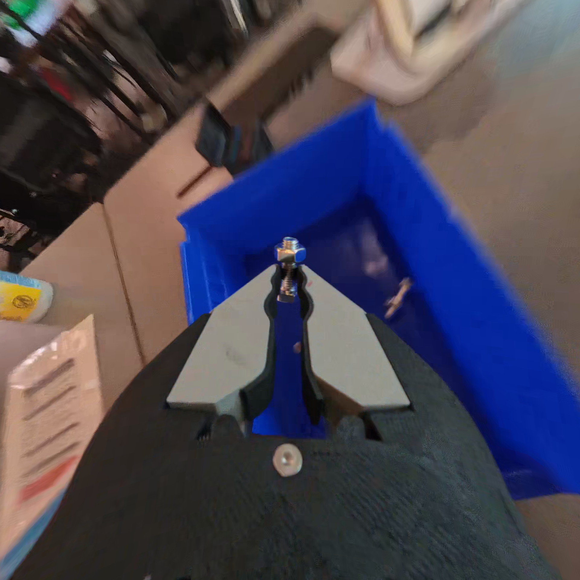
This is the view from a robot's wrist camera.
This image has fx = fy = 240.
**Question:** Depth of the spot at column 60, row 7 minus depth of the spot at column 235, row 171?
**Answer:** ~0.941 m

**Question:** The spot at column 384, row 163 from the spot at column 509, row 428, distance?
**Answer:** ~0.228 m

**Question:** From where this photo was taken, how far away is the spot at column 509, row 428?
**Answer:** ~0.173 m

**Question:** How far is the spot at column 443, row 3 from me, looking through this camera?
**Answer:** ~0.198 m

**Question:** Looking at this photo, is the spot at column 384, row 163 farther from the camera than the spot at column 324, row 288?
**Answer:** Yes

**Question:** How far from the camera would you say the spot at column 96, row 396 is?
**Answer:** ~0.356 m

